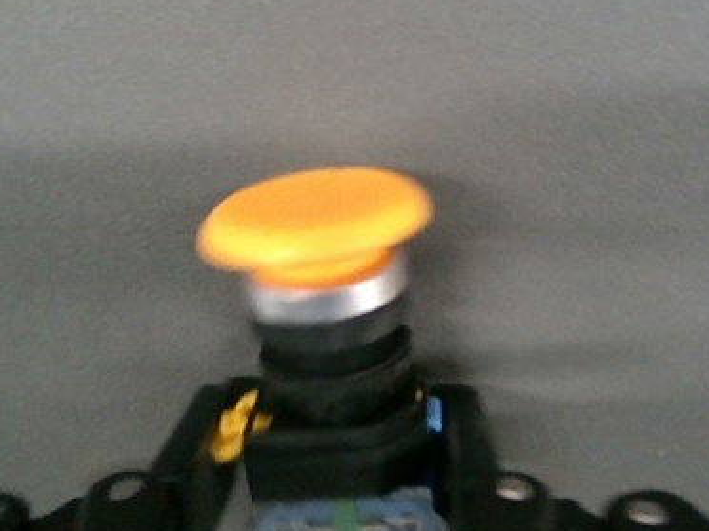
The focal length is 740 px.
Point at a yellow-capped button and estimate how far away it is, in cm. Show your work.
Pixel: (321, 227)
Edges: (201, 228), (422, 228)
Size in pixels = 422 - 201 = 221 px
True size ≈ 3.9 cm
Distance from the camera = focal length · true size / size in pixels = 740 · 3.9 / 221 = 13.1 cm
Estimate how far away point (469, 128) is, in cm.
14.4
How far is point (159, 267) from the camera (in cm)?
15.4
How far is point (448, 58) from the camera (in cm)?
14.1
